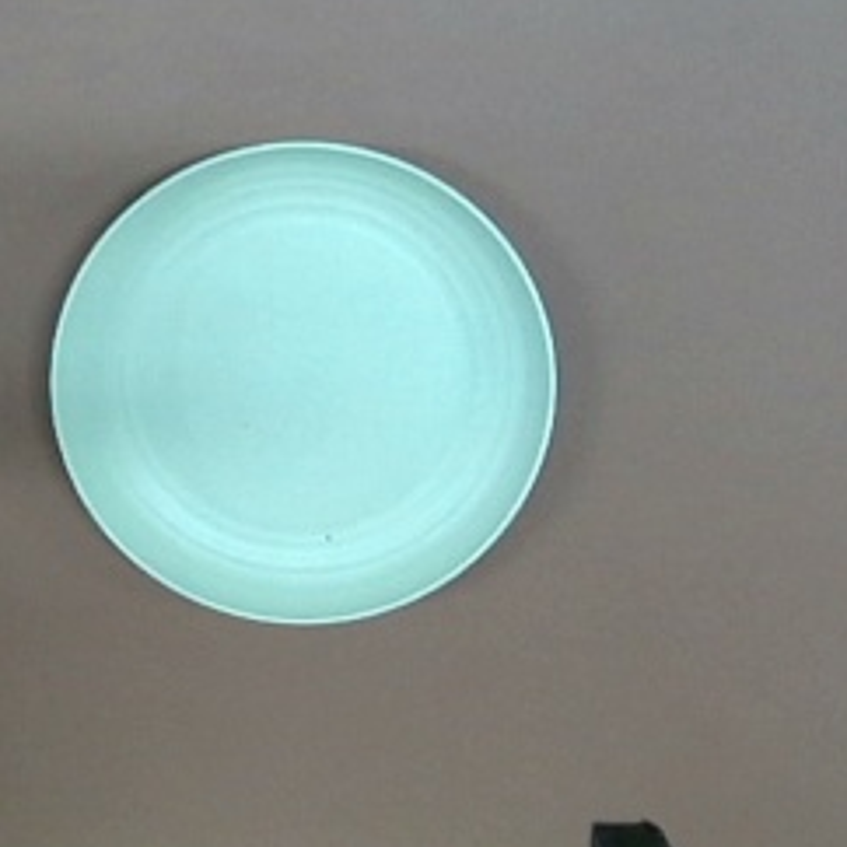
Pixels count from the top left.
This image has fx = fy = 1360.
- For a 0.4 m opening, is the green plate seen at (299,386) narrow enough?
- yes
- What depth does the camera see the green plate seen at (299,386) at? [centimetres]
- 62.2 cm
